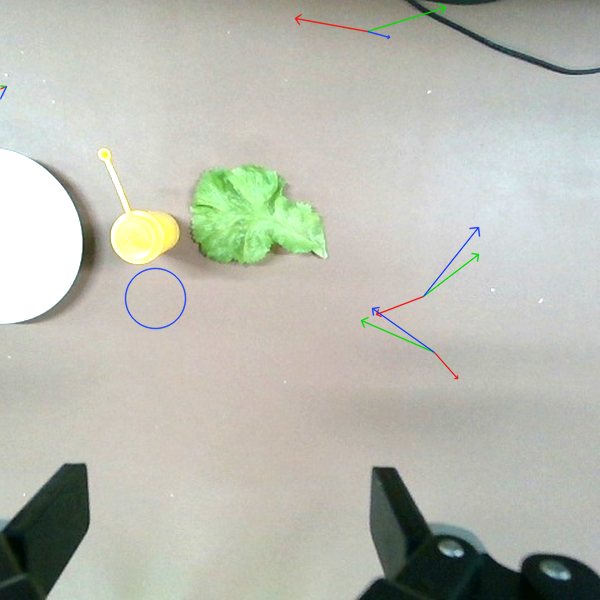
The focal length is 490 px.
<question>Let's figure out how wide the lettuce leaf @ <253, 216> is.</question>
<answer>146 mm</answer>
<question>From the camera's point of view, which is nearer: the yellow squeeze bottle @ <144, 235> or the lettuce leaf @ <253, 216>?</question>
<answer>The yellow squeeze bottle</answer>
